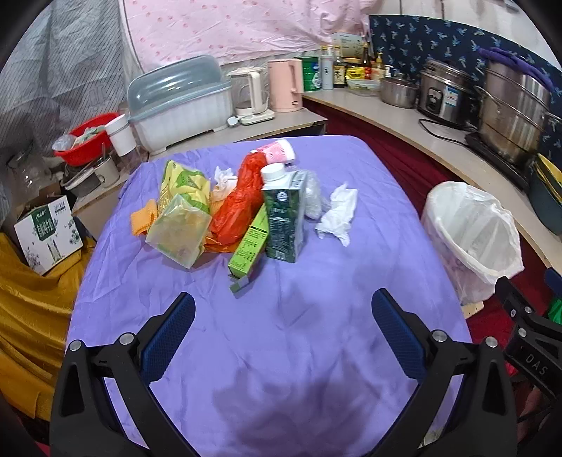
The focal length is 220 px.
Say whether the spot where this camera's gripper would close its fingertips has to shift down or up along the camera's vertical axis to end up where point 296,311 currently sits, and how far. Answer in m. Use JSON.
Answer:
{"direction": "down", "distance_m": 0.070}

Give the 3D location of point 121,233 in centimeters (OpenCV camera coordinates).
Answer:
(-34.1, 1.2, 36.6)

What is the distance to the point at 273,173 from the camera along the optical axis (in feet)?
0.775

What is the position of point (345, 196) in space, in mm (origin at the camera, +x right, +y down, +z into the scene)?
(109, -54, 354)

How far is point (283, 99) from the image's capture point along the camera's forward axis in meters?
0.805

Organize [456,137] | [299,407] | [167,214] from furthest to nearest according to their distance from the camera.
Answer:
[456,137]
[167,214]
[299,407]

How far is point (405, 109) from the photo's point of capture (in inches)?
27.82

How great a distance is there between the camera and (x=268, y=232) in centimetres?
28.4

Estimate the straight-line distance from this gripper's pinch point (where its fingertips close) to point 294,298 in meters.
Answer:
0.151

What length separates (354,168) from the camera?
46.4 centimetres

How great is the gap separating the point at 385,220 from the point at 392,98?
0.717 meters

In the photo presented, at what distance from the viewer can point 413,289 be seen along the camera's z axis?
263mm

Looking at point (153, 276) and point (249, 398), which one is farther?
point (153, 276)

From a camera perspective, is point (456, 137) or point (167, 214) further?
point (456, 137)

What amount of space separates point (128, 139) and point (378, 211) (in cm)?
73.8

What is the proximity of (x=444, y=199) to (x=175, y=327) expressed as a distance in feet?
1.732

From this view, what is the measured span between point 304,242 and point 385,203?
0.613 ft

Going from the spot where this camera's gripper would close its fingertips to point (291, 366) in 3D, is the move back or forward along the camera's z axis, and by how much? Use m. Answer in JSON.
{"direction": "forward", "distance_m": 0.081}

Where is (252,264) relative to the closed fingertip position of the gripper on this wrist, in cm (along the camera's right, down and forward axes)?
(-3.6, 1.1, 13.7)

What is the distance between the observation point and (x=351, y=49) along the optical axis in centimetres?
88.6

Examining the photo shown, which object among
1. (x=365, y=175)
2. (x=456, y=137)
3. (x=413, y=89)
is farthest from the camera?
(x=413, y=89)

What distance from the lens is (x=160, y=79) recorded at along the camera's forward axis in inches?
21.43

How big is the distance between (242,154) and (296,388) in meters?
0.506

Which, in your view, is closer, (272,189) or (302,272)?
(272,189)

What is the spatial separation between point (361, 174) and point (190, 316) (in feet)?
1.466

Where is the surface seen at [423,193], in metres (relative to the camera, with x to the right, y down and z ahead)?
(0.477, -0.117, 0.607)

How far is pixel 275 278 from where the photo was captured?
0.291 m
